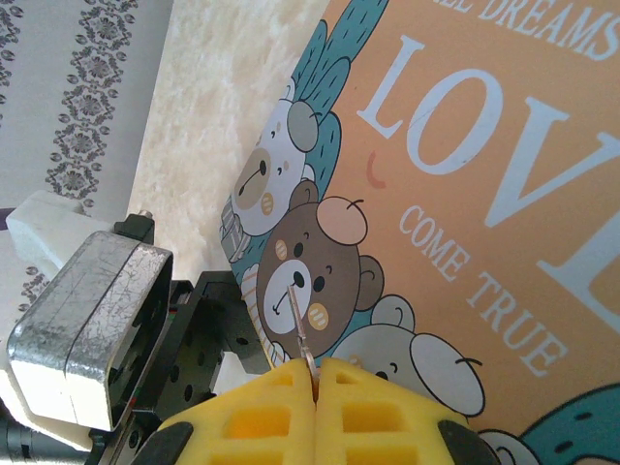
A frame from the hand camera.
What is the distance between the camera and the key located at column 299, row 320?
11.5 centimeters.
Can you estimate how far the key located at column 299, row 320 is from the spot at column 193, row 79?
41.3 centimeters.
Find which of the spot at column 193, row 79 and the spot at column 338, row 88 lies farther from the camera.
The spot at column 193, row 79.
What is the Euclidean distance between the spot at column 338, row 88 and the spot at column 275, row 140?
3.6 centimeters.
How distant is the spot at column 75, row 346 from the spot at column 19, row 107?
61.0 centimeters.
The spot at column 425, row 378 to the spot at column 404, row 89, how far?
7.0 centimeters.
Depth of the spot at column 75, row 346 from the viewer?
9.2 centimeters.
Who is nearer to the camera, the spot at column 404, row 89 or the spot at column 19, row 107?
The spot at column 404, row 89.
